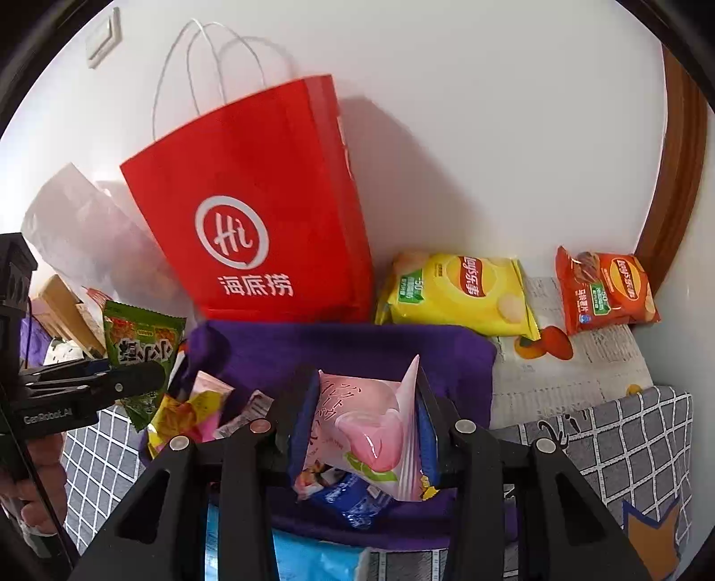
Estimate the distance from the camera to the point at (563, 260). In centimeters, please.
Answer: Approximately 30.4 centimetres.
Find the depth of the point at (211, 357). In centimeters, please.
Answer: Approximately 30.4 centimetres.
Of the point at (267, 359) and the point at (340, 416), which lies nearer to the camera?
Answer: The point at (340, 416).
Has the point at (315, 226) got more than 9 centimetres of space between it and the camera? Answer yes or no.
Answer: Yes.
